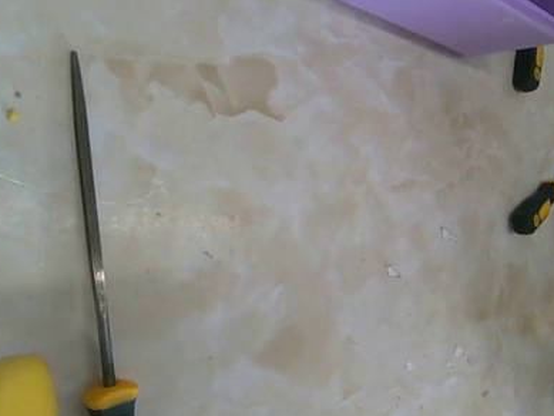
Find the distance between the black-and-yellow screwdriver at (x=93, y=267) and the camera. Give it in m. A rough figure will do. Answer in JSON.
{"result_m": 0.19}

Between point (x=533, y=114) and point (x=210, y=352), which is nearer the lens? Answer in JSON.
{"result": "point (x=210, y=352)"}

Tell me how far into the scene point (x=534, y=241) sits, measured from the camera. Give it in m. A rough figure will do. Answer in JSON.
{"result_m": 0.39}

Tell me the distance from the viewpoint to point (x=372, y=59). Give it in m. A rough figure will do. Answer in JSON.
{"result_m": 0.28}

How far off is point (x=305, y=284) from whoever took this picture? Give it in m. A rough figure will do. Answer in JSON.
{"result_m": 0.26}

